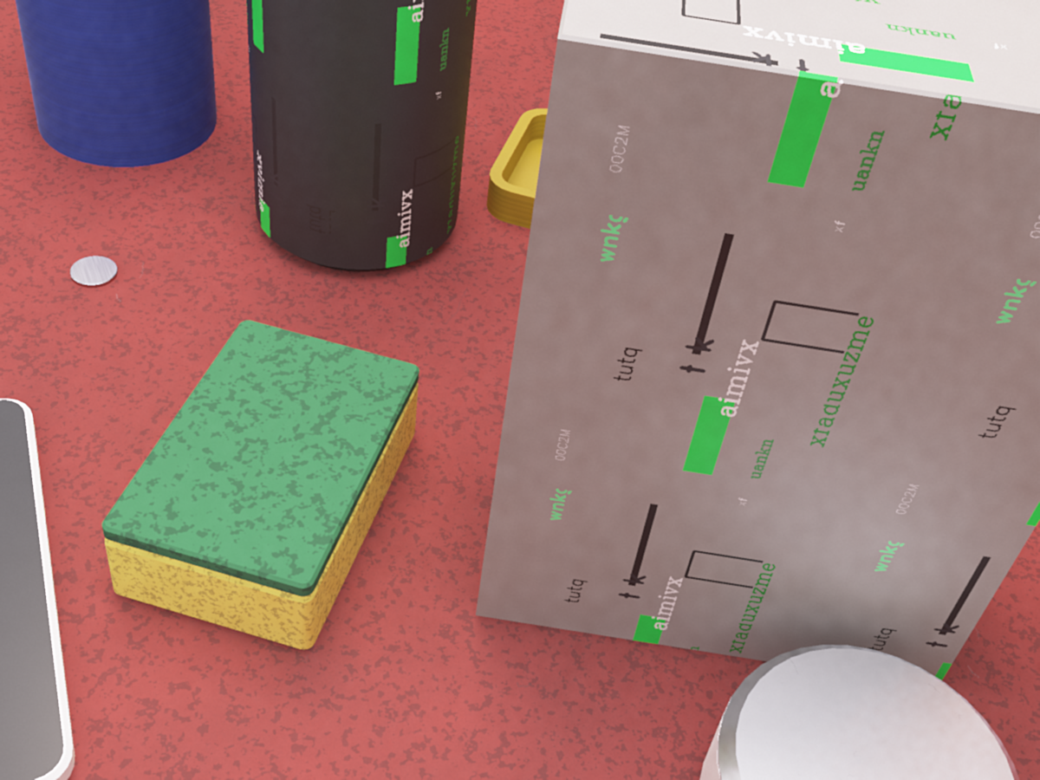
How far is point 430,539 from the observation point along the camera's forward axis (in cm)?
42.5

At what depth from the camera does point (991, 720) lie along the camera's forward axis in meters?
0.397

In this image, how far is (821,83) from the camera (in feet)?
0.866

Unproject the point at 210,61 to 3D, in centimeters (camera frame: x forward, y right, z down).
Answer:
(56.4, -13.9, -14.8)

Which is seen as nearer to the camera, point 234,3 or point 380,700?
point 380,700

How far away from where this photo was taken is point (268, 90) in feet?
1.556

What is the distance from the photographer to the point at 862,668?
1.192 feet

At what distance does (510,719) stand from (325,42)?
0.795 ft

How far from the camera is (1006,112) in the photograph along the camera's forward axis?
26.4 cm

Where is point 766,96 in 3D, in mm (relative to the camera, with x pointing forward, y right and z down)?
(267, 53, -63)

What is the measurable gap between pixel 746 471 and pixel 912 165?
103 mm

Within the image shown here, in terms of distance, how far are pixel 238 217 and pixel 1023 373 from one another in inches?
13.56

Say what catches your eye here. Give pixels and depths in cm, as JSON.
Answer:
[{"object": "sponge", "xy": [264, 484], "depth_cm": 39.1}]

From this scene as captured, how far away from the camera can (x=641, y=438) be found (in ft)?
1.119

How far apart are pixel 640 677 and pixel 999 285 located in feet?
0.558

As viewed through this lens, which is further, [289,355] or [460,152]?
[460,152]

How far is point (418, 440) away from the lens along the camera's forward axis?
0.458 metres

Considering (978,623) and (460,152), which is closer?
(978,623)
